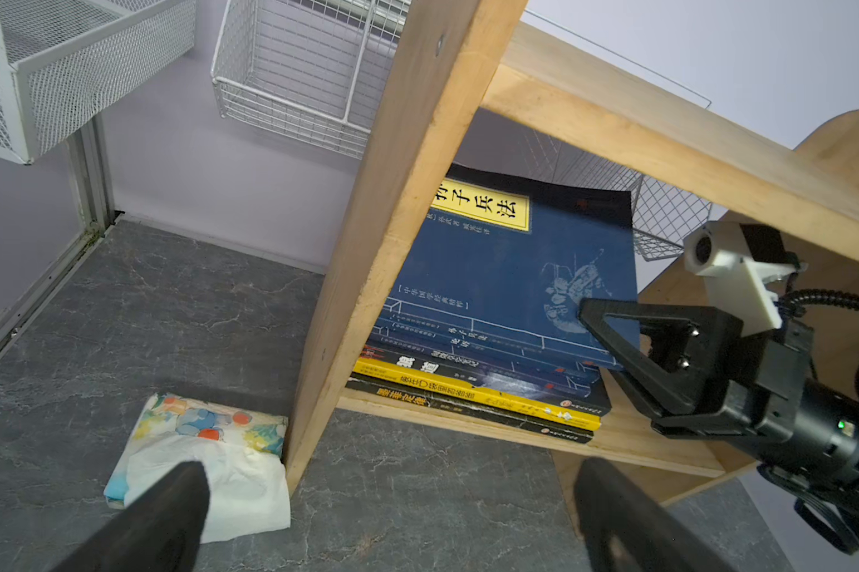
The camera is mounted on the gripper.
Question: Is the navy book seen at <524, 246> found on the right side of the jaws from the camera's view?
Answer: Yes.

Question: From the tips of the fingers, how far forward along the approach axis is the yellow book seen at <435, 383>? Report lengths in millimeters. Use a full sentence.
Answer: The forward distance from the fingertips along the gripper's pointing direction to the yellow book seen at <435, 383> is 147 millimeters.

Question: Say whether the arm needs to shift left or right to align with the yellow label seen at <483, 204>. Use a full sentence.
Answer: To reach the yellow label seen at <483, 204>, the hand has to go right.

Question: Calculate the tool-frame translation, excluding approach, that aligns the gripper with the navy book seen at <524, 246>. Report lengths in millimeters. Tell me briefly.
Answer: Go 108 millimeters to the right and 23 millimeters down.

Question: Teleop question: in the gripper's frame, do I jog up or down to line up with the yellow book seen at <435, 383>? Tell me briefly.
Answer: Move the gripper down.

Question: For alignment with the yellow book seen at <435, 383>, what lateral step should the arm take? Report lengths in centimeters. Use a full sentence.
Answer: The sideways correction needed to align the end effector with the yellow book seen at <435, 383> is 4 centimeters to the right.

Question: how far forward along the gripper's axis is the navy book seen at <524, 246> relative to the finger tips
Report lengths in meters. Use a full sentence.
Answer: The fingertips would draw level with the navy book seen at <524, 246> after a forward move of 0.20 meters.

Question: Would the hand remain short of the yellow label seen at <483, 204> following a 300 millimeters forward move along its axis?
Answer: No.

